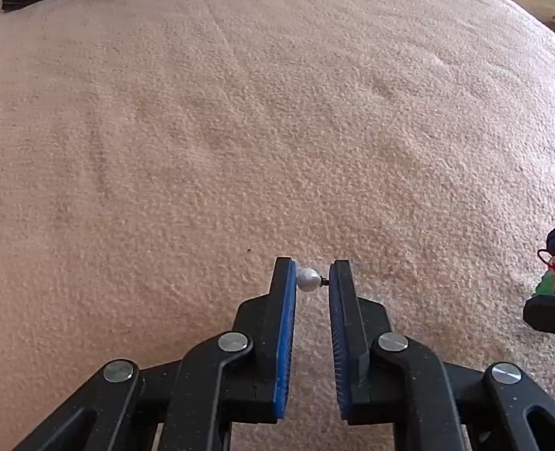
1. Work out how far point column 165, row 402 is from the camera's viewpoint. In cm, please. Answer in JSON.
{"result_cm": 7.3}
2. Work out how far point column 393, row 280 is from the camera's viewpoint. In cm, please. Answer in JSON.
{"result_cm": 14.9}
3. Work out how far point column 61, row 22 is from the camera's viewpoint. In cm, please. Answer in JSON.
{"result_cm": 24.7}
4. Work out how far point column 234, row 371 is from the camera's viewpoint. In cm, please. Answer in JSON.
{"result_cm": 7.8}
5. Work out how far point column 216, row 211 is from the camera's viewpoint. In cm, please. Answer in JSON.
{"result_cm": 16.1}
